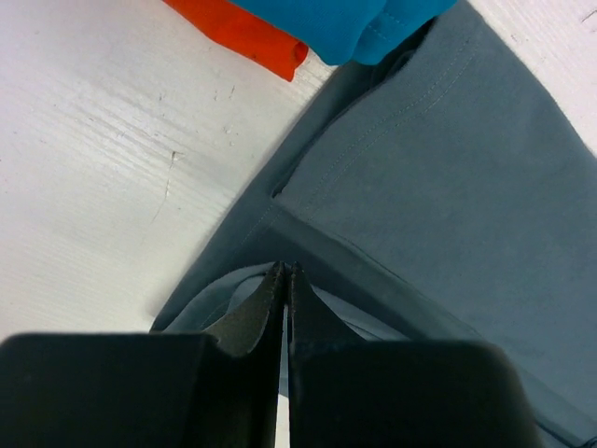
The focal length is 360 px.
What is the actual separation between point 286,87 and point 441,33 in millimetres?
66

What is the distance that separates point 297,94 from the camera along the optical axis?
15.9 centimetres

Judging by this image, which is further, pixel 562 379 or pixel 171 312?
pixel 562 379

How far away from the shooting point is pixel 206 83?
0.153 meters

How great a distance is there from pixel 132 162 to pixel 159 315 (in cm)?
9.0

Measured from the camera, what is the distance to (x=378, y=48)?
122 millimetres

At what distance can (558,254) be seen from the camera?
21.2 cm

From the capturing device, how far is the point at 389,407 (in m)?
0.031

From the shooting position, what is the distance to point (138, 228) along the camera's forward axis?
18.1 cm

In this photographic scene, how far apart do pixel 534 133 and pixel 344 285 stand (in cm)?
12.3

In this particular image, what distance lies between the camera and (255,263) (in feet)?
0.645

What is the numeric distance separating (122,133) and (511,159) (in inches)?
7.24

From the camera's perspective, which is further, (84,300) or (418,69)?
(84,300)

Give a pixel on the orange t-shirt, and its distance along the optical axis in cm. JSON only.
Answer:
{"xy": [238, 28], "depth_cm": 13.1}

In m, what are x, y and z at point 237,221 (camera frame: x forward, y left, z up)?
(0.184, 0.034, 0.003)

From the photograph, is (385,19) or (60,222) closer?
(385,19)

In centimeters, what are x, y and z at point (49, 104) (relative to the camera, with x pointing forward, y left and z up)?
(15.1, 10.7, 5.1)

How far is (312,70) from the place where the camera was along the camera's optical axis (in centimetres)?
15.5
